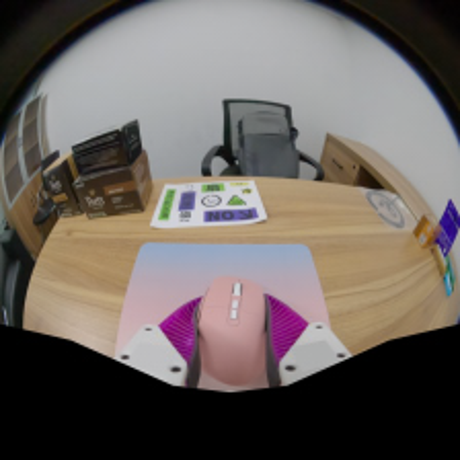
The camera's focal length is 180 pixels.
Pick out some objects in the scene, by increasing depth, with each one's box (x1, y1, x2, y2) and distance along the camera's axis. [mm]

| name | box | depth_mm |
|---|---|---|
| blue pink mouse pad | [115, 242, 331, 353] | 223 |
| black box | [72, 121, 142, 175] | 230 |
| brown cardboard box | [74, 150, 152, 218] | 278 |
| purple card | [203, 207, 259, 222] | 319 |
| sticker sheet | [150, 181, 267, 228] | 344 |
| black mesh office chair | [201, 99, 324, 181] | 867 |
| wooden drawer cabinet | [320, 142, 359, 185] | 915 |

